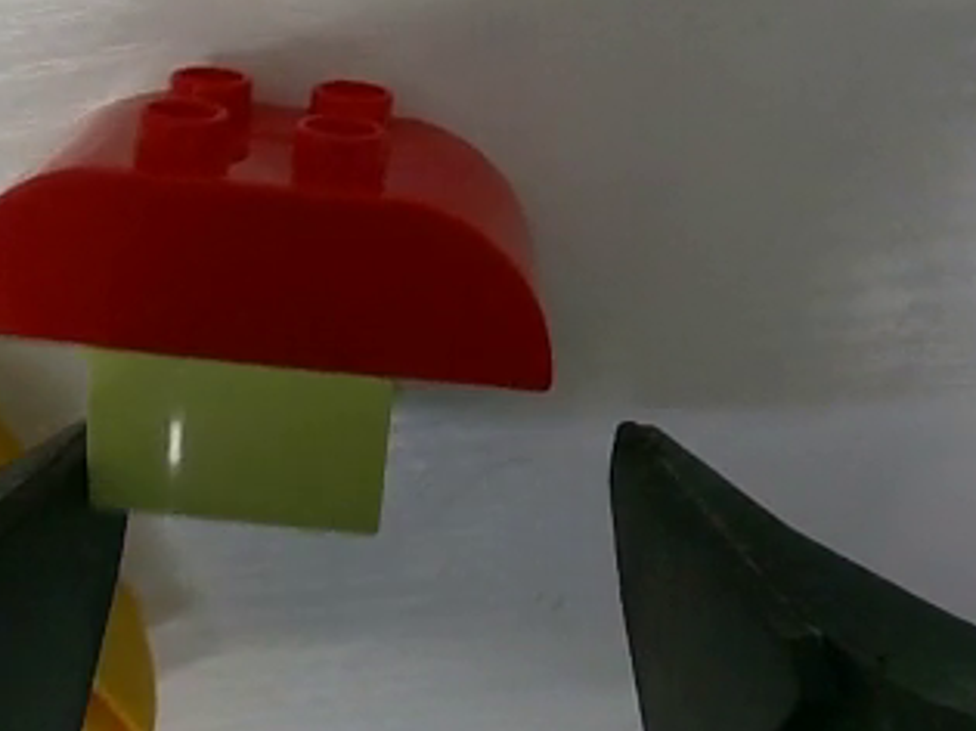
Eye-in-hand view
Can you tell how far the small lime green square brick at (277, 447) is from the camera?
around 0.127 m

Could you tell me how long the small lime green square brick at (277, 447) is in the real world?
around 0.031 m

